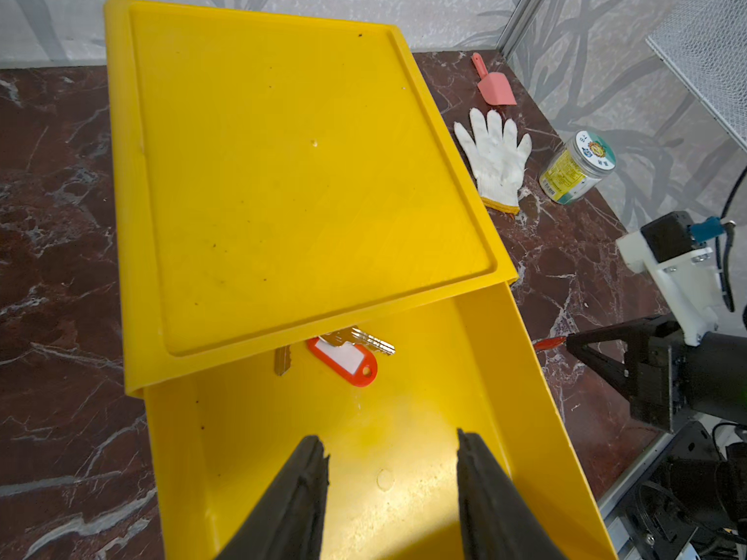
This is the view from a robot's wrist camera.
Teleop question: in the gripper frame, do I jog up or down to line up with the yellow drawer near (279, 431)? Shift down.
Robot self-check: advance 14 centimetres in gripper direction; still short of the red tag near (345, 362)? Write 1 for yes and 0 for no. 0
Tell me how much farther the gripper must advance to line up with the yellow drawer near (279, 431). 6.3 centimetres from the fingertips.
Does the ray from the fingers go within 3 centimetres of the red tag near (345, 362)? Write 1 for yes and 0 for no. 0
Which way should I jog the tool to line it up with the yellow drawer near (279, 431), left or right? For the yellow drawer near (279, 431), it's left.
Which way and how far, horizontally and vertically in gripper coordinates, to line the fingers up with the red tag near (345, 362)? Move 2.8 centimetres left and 5.5 centimetres down.
